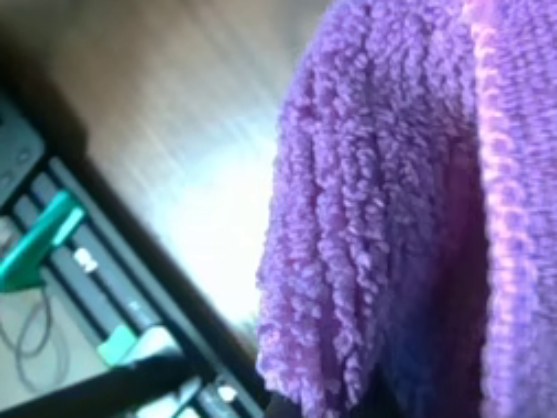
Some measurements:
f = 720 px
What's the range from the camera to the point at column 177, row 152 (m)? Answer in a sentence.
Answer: The z-distance from the camera to the point at column 177, row 152 is 0.439 metres.
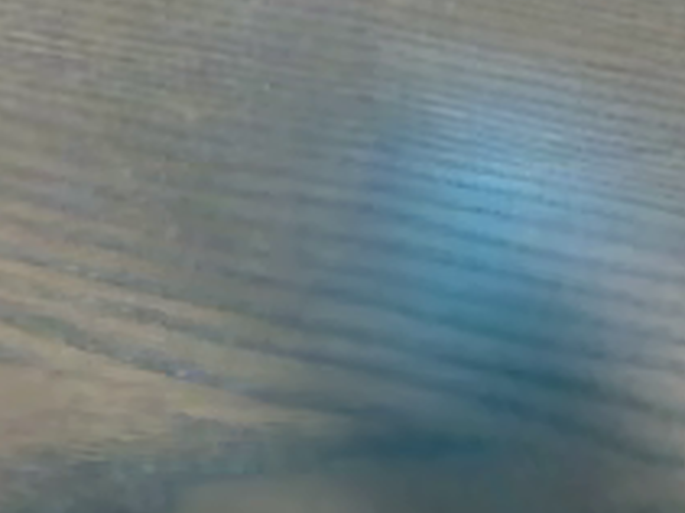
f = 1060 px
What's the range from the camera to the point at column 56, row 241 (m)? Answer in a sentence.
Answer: The z-distance from the camera to the point at column 56, row 241 is 0.219 metres.
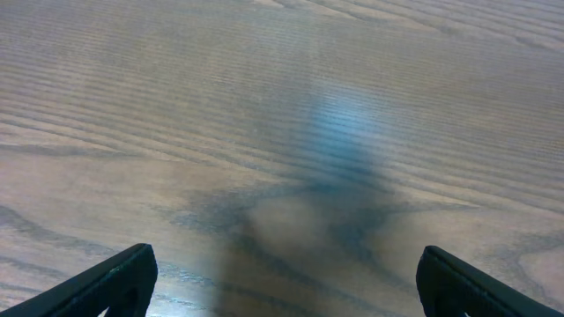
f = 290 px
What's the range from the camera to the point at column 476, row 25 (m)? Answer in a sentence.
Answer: The z-distance from the camera to the point at column 476, row 25 is 0.293 metres.
